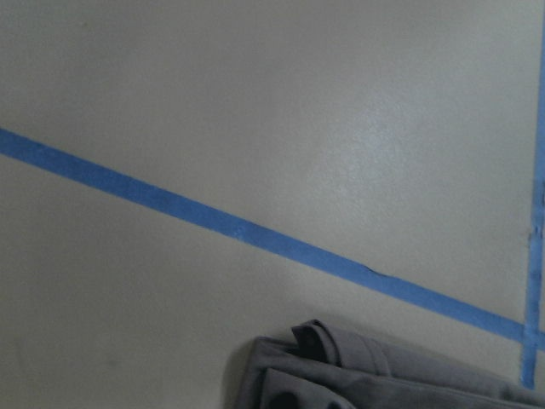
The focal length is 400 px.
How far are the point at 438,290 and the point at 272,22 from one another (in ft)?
0.540

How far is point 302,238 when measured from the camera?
0.615 ft

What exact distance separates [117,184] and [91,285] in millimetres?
43

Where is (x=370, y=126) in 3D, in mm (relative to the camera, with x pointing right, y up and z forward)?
(53, 43, 214)

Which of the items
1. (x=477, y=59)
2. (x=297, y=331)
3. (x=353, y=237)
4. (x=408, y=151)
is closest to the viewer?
(x=297, y=331)

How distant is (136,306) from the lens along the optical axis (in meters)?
0.161

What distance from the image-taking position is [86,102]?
17.4 cm

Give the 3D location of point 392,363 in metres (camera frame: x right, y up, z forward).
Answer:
(0.055, -0.073, 0.184)

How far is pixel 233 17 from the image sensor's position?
8.06 inches

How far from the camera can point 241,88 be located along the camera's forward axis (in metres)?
0.197

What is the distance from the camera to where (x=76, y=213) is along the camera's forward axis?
162 millimetres

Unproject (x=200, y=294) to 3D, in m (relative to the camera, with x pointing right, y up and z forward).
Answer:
(-0.031, -0.037, 0.169)

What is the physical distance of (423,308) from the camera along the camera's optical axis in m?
0.197

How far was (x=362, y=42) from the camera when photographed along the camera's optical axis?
0.225 m

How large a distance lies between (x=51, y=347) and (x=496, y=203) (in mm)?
232

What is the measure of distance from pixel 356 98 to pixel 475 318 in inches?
5.16

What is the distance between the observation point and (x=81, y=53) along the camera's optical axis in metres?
0.178

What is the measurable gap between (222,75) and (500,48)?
0.617ft

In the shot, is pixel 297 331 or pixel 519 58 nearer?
pixel 297 331

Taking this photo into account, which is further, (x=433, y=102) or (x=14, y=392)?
(x=433, y=102)

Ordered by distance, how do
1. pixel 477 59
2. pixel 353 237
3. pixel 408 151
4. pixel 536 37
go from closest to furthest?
pixel 353 237 → pixel 408 151 → pixel 477 59 → pixel 536 37

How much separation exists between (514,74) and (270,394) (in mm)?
245
